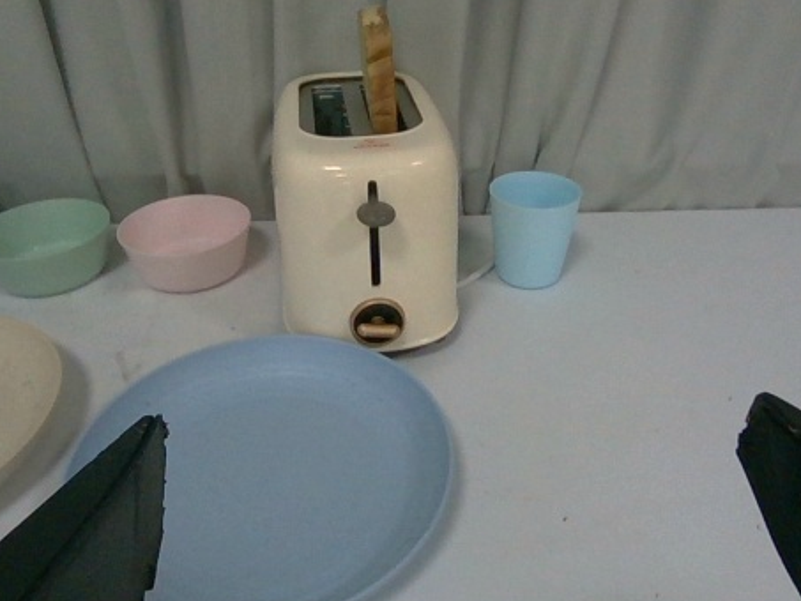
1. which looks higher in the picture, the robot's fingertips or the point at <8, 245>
the point at <8, 245>
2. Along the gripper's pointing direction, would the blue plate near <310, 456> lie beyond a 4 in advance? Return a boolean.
true
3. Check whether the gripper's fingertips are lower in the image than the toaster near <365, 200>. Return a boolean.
true
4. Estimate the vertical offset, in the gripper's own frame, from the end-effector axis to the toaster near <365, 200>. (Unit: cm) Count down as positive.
12.7
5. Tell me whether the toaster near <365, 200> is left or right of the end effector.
left
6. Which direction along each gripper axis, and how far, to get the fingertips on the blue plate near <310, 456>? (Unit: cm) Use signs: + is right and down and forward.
-4.6, 25.7, 24.5
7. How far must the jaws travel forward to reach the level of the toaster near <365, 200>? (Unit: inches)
13.5
